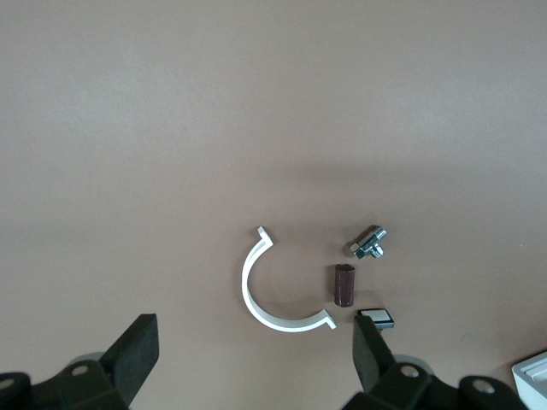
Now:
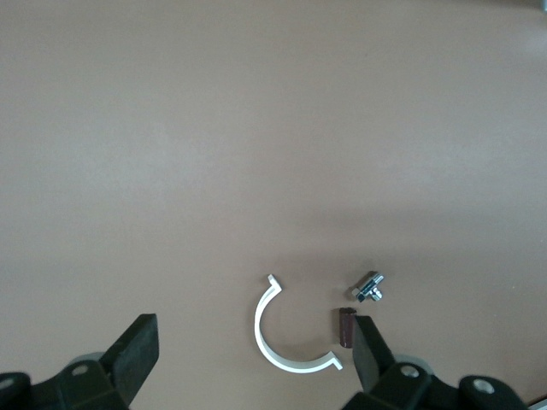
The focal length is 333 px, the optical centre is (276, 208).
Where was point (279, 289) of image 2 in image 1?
[270, 244]
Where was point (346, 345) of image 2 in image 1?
[341, 304]
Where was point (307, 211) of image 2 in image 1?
[304, 155]
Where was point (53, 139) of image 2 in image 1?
out of view
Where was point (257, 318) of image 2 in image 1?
[245, 274]
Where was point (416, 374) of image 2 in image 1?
on the gripper
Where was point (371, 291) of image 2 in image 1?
[372, 247]
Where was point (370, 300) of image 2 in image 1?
[370, 256]
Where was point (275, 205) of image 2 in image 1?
[268, 147]
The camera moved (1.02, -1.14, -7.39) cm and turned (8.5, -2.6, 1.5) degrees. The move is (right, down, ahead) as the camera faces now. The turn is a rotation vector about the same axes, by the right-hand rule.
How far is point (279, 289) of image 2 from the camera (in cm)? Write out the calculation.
In image 1: (270, 244)
Lens distortion: small
With the camera's turn undone = (270, 244) rotated by (-8.5, 2.6, -1.5) degrees = (287, 295)
Disparity in x = 287 - 279 = 8 px, too small to triangulate
Estimated depth ≈ 54.8 cm
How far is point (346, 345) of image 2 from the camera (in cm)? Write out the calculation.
In image 1: (341, 304)
Lens distortion: small
With the camera's turn undone = (341, 304) rotated by (-8.5, 2.6, -1.5) degrees = (364, 360)
Disparity in x = 364 - 346 = 18 px
Pixels from centre = 364 - 276 = 88 px
Depth = (focal length · move right - pixels from centre · move ahead) / disparity = (333 · 1.02 - 88 · (-7.39)) / 18 = (339.66 - (-650.32)) / 18 = 989.98 / 18 = 55.0 cm
